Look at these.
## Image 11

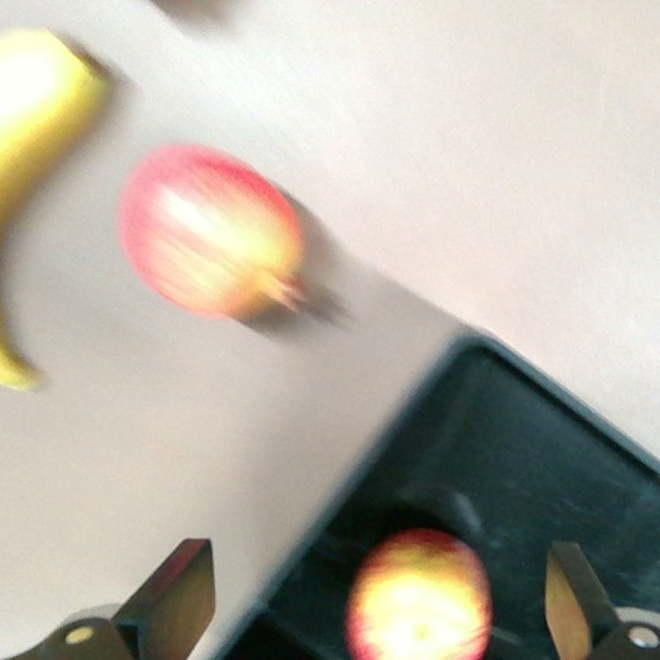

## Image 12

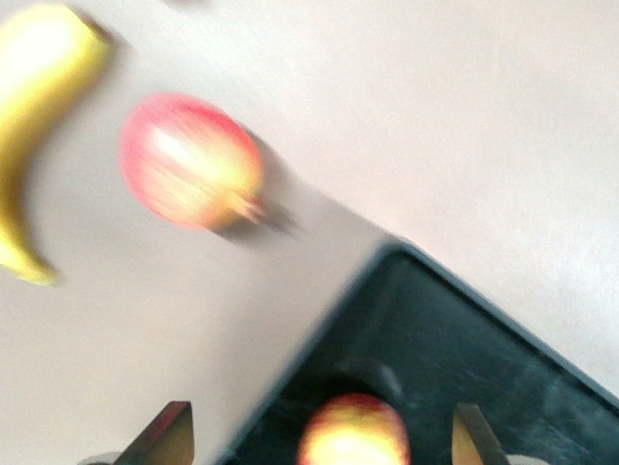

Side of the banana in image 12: left.
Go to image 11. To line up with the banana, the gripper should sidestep left.
